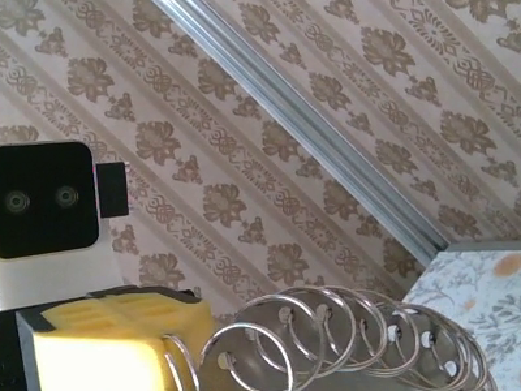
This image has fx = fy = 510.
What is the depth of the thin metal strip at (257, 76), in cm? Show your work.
Real span ≈ 5.2 cm
Edge pixels: (245, 89), (270, 64)
Span in pixels = √((270 − 245)² + (89 − 64)²) = 35 px
Depth = focal length × real span ÷ span in pixels = 510 × 5.2 ÷ 35 = 75.8 cm
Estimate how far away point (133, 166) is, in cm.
75.0
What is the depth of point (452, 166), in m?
0.652
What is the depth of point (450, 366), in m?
0.127
